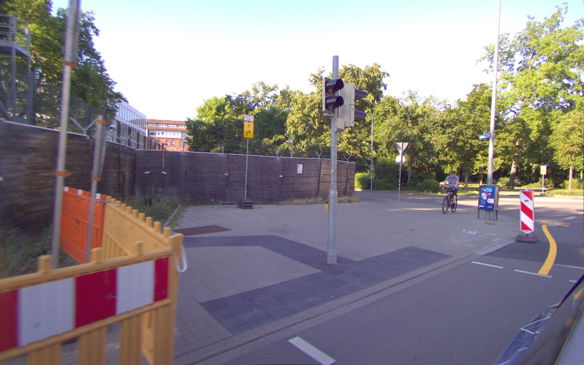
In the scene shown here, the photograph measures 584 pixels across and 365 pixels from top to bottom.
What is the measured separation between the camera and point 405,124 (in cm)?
3353

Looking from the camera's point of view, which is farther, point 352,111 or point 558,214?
point 558,214

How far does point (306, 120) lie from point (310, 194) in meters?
5.33

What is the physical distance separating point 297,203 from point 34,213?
995 cm

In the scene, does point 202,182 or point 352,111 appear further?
point 202,182

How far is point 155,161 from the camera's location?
11704 millimetres

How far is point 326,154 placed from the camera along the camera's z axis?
1756cm

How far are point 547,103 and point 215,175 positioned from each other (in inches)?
1695

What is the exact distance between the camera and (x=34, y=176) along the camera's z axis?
5183 mm

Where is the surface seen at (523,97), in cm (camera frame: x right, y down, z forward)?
(3053, -1021, 3920)

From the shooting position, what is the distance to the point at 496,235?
8.14 meters

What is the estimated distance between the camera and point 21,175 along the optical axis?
487 centimetres

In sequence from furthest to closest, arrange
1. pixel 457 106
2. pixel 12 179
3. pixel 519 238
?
pixel 457 106, pixel 519 238, pixel 12 179

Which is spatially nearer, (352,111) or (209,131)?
(352,111)

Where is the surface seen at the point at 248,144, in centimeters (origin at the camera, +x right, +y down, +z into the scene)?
(-263, -226, 2024)

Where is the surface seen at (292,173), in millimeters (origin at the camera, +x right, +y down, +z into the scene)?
(201, -265, 14284)

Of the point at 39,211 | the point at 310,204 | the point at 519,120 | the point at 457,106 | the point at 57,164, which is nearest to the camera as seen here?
the point at 39,211

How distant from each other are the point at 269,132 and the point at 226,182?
47.6ft

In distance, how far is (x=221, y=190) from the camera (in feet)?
42.1

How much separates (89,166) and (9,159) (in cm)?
222

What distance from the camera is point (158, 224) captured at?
753cm

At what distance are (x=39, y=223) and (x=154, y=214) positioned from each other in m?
3.11

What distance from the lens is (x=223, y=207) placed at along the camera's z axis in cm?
1176
